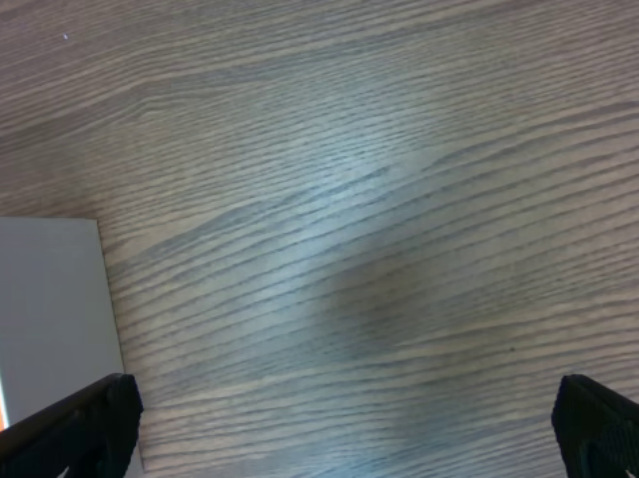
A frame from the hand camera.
### What's the along-axis gap between the gripper tips and the container seen at (41, 303)?
133 mm

### Do you need to move left to be aligned with the container seen at (41, 303)?
Yes

